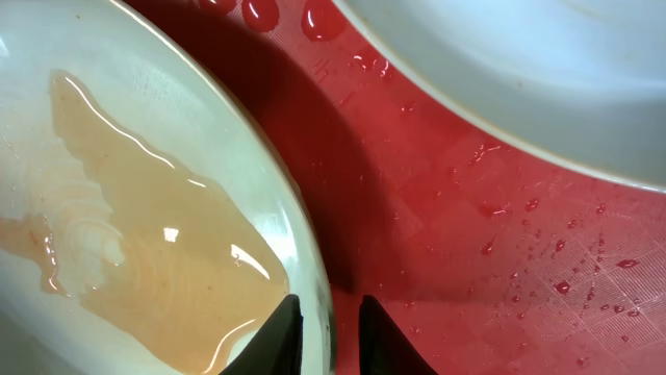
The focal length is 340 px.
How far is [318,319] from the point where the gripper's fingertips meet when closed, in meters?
0.009

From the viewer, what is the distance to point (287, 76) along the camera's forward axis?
90 mm

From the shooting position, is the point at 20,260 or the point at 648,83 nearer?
the point at 648,83

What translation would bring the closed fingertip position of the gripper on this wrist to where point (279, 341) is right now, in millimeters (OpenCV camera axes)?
(-10, -4, -28)

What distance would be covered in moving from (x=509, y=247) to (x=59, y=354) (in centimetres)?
17.7

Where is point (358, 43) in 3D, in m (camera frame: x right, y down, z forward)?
(0.007, -0.035, 0.083)

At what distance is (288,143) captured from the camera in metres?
0.095

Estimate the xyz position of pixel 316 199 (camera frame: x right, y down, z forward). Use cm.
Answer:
(-0.4, 0.4, 9.8)

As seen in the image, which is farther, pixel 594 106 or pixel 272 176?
pixel 272 176

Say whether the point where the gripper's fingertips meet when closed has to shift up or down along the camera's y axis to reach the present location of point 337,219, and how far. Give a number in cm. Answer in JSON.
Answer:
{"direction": "up", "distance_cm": 2.5}

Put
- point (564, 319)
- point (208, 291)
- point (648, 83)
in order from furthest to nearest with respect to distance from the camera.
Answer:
point (208, 291)
point (564, 319)
point (648, 83)

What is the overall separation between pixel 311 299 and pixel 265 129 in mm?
52

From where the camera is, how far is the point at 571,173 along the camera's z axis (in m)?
0.079

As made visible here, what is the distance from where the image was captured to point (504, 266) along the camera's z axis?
90mm

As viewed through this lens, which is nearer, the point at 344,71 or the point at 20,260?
the point at 344,71

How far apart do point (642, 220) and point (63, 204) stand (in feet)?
0.562

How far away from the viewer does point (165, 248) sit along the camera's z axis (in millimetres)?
113

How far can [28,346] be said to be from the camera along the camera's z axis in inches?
5.56

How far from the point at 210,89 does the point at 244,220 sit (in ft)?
0.126

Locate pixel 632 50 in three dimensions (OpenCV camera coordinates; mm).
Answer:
(60, -27, 66)

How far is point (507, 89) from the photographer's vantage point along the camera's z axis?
7.3 centimetres

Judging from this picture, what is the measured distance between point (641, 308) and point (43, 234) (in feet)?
0.627

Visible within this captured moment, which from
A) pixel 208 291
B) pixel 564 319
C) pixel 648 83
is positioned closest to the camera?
pixel 648 83

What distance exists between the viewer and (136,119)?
0.099 m

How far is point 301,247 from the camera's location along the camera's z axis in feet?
0.321

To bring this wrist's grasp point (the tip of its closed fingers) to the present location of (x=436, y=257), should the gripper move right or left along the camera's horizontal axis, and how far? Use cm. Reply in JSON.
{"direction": "right", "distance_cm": 3.0}

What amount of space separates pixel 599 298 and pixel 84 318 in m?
0.176
